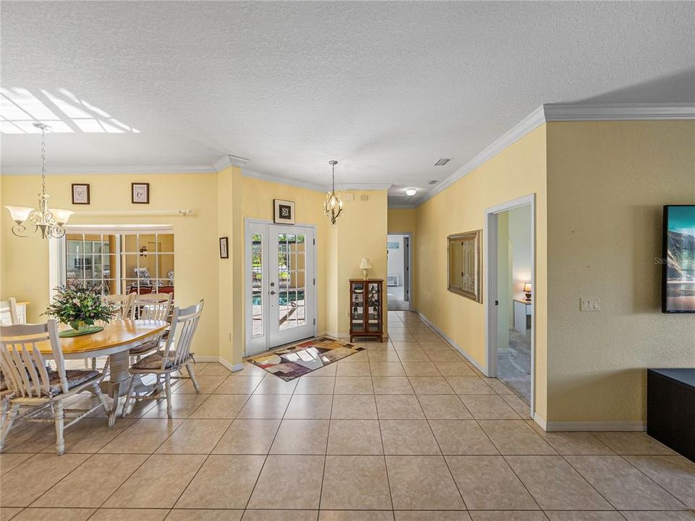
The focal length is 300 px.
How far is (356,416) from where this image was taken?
2.91 meters

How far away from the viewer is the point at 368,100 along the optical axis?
8.21 feet

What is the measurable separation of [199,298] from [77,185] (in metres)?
2.40

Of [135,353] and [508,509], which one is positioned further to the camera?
[135,353]

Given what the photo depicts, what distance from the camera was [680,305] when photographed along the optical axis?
8.34 feet

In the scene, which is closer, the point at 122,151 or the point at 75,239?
the point at 122,151

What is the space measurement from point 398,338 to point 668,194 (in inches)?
161

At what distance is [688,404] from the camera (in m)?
2.27

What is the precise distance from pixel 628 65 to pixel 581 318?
1942mm

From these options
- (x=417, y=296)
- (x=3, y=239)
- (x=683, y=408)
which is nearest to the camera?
(x=683, y=408)

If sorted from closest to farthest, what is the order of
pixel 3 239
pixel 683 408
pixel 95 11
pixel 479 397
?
pixel 95 11
pixel 683 408
pixel 479 397
pixel 3 239

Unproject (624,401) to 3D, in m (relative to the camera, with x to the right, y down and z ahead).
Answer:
(2.43, 1.24, 2.64)

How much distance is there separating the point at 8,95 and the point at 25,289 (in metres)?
3.30

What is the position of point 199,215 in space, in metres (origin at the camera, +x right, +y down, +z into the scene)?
(-2.16, -0.66, 4.39)

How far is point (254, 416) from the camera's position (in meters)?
2.93

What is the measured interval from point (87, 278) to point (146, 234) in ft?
3.64

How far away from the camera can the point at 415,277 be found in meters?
7.94

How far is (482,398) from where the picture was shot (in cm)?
326

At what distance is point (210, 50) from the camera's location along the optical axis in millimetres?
1872

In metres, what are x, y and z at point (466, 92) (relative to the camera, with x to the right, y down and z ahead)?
(0.95, -1.33, 2.39)

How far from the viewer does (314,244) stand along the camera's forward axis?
5547mm

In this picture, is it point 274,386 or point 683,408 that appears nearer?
point 683,408

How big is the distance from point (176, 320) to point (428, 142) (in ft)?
10.8
